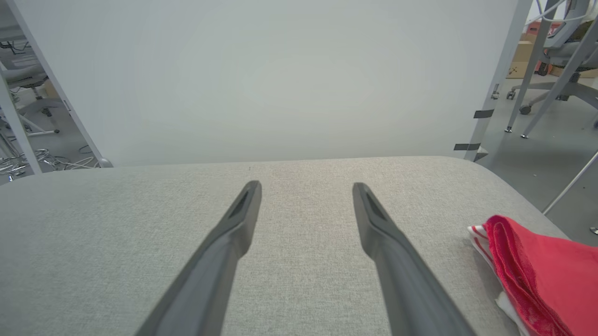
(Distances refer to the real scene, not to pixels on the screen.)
Checking: how far is the spot at (375, 228) from the spot at (164, 85)? Roughly is fine.
=> approximately 71 centimeters
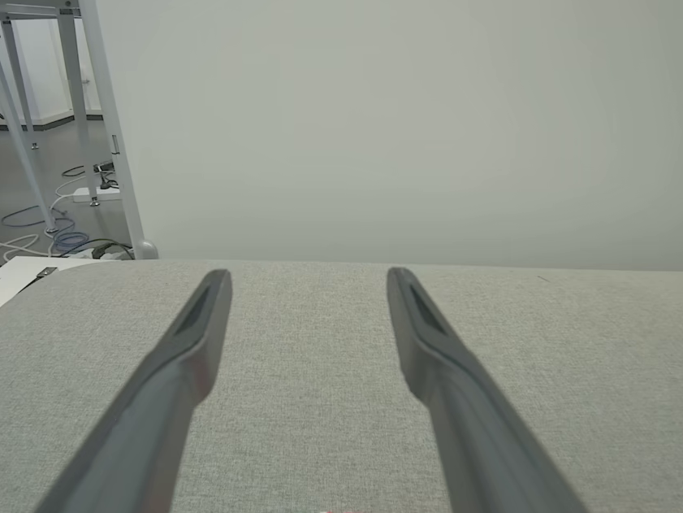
Checking: how far is the spot at (552, 371) from the spot at (244, 485)? Roughly is fine.
=> approximately 26 centimeters
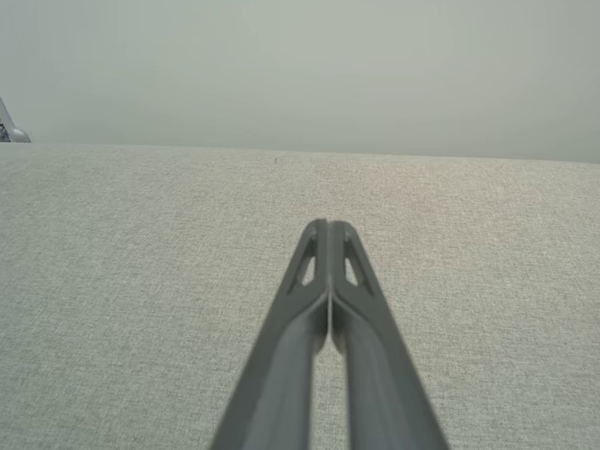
Checking: how far is the spot at (254, 94) from the spot at (36, 133)? Roughly is fine.
=> approximately 51 centimeters
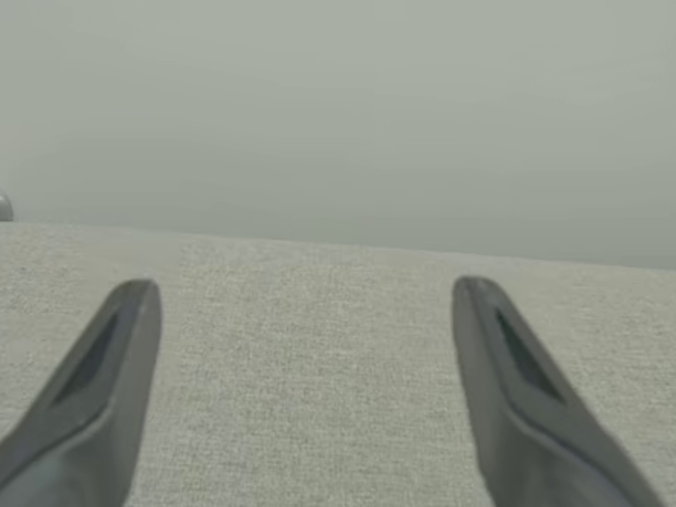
Checking: how far is the spot at (116, 329) from the spot at (379, 170)? Roughly is fine.
=> approximately 62 centimeters
